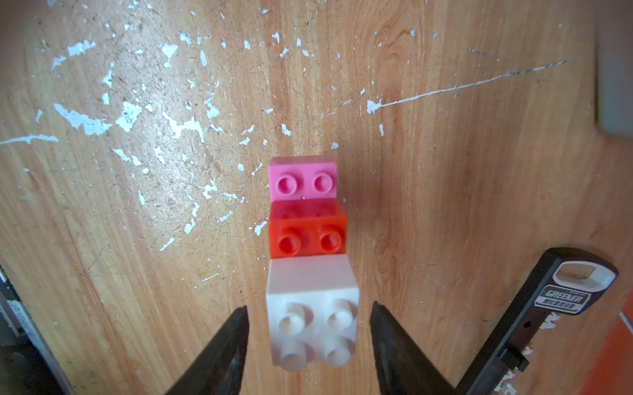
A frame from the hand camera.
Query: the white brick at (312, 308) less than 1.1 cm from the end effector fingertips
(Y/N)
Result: N
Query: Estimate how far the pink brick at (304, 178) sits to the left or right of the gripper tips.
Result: left 0.4 cm
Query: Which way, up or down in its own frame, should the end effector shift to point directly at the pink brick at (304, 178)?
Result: up
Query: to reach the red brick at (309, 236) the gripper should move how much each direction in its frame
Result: left 0.1 cm; up 3.3 cm; forward 1.1 cm
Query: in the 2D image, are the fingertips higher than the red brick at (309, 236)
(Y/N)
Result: N
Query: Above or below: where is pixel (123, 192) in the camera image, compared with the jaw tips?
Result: above
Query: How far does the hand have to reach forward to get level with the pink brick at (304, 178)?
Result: 3.1 cm
